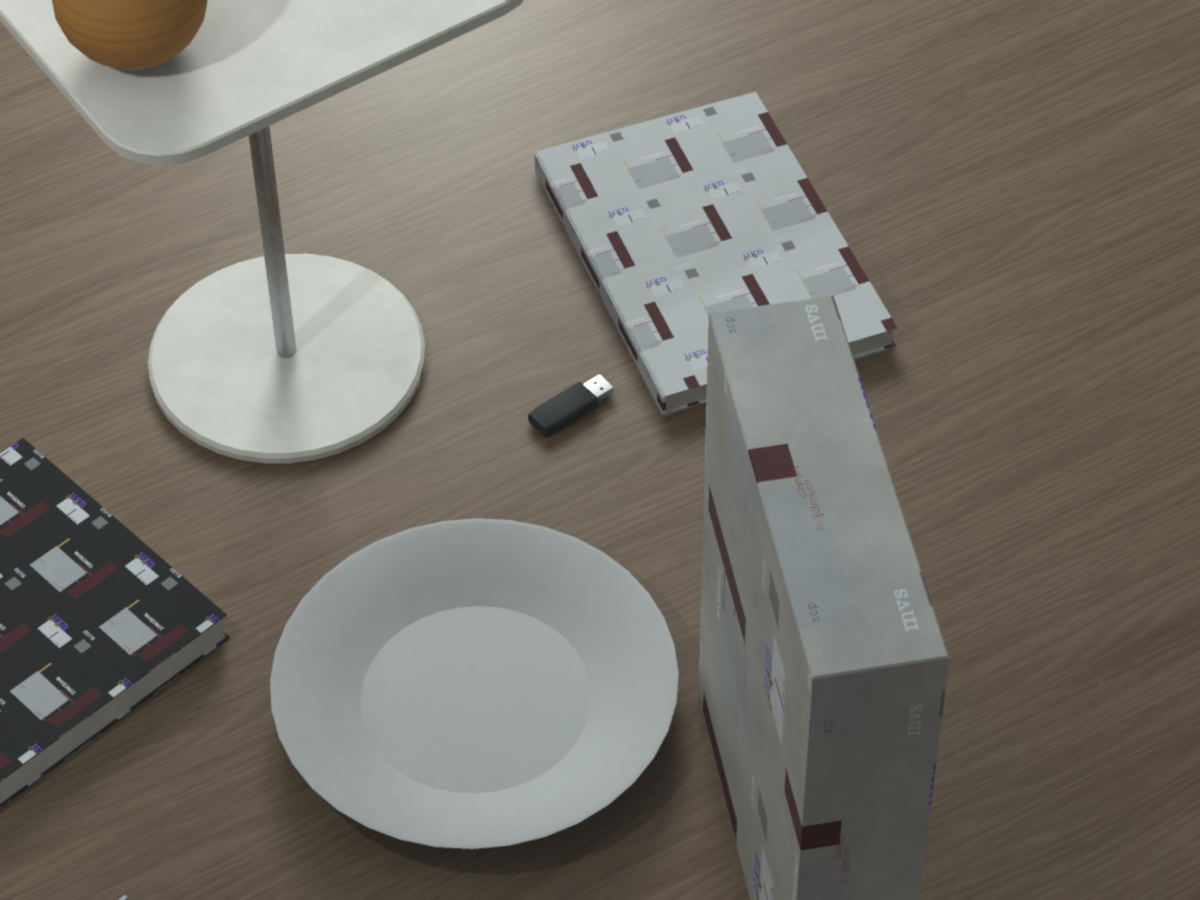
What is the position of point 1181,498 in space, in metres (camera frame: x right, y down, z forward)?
(0.300, 0.025, 1.638)

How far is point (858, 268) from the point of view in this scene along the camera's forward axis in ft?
5.660

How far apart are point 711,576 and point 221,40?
331 millimetres

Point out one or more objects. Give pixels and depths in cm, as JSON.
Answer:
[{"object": "book", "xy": [702, 236], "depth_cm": 174.2}, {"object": "box", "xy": [812, 618], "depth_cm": 124.0}]

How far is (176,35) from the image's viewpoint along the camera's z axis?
1402 mm

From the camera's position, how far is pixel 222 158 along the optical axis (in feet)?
5.926

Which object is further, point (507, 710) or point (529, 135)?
point (529, 135)

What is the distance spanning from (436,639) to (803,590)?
369 mm

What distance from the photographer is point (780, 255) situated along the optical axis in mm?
1732

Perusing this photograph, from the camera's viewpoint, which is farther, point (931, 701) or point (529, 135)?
point (529, 135)

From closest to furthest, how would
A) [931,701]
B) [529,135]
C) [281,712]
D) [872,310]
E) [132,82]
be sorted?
[931,701], [132,82], [281,712], [872,310], [529,135]

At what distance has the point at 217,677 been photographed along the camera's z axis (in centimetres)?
156.9

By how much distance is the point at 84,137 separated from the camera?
181.8cm

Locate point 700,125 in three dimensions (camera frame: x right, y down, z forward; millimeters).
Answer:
(57, -184, 1799)

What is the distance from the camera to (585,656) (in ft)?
5.148

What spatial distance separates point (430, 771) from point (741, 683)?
193mm

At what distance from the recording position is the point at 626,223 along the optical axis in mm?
1749

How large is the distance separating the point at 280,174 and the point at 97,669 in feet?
1.208
